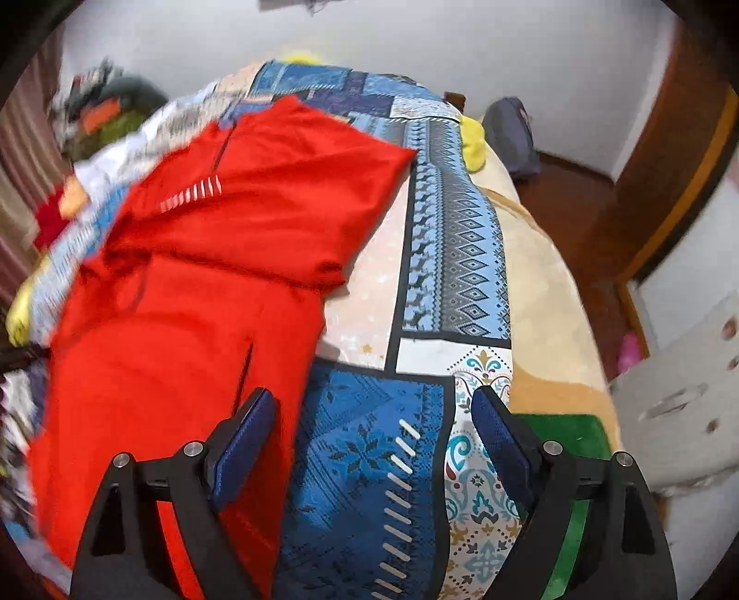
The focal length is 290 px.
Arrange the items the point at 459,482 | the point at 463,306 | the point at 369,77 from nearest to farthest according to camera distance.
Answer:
1. the point at 459,482
2. the point at 463,306
3. the point at 369,77

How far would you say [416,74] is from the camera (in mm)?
1066

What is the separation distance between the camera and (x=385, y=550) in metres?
0.098

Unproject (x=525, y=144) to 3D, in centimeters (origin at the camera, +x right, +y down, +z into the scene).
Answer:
(78.4, -85.8, 110.4)

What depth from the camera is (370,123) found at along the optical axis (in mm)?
389

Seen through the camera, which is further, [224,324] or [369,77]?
[369,77]

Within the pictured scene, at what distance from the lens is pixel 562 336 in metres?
0.211

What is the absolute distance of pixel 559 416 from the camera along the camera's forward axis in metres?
0.170

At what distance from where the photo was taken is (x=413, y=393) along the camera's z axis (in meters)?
0.165

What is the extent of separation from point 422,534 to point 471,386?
9.6 centimetres

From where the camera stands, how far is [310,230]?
0.225 metres

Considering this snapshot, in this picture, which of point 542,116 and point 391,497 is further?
point 542,116

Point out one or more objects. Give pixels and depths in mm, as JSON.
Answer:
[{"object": "large red jacket", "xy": [194, 295], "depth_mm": 176}, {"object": "patchwork bedspread", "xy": [443, 258], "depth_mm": 224}]

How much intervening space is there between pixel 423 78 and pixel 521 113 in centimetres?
54.7

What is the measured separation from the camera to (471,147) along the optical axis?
1.266 feet

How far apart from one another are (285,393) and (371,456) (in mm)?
55

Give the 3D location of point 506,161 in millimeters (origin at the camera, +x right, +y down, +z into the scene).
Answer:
(669, -748, 1151)
